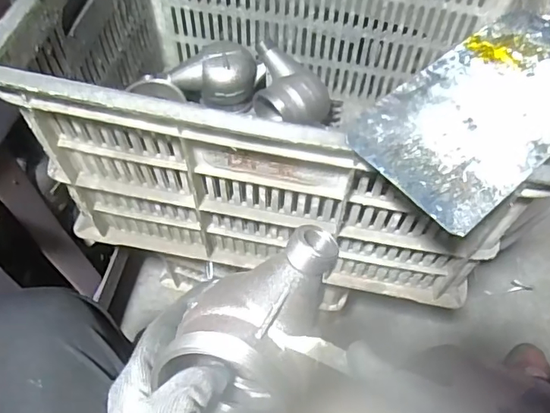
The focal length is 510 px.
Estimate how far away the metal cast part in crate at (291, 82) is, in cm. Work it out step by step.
Edges: (270, 39), (270, 119)
Real size ≈ 10.5 cm
Size in the image = 119 − 39 = 80 px
Distance from the camera = focal length × real size / size in the image = 510 × 10.5 / 80 = 66.9 cm
